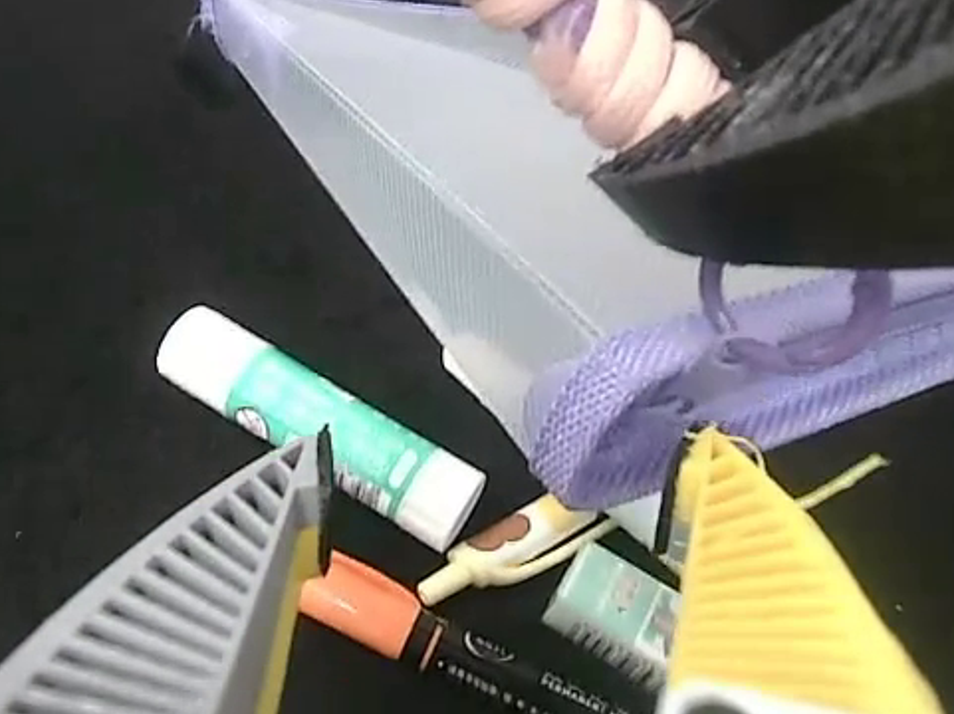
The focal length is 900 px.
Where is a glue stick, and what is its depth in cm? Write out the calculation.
Position in the image: (401, 476)
Endpoints: (167, 335), (466, 515)
Span in pixels = √((466 − 167)² + (515 − 335)²) = 349 px
Actual span ≈ 7.9 cm
Distance from the camera = focal length × actual span / span in pixels = 900 × 7.9 / 349 = 20.4 cm
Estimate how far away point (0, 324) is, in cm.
23.2
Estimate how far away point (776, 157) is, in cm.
8.0
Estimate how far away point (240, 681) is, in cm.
8.7
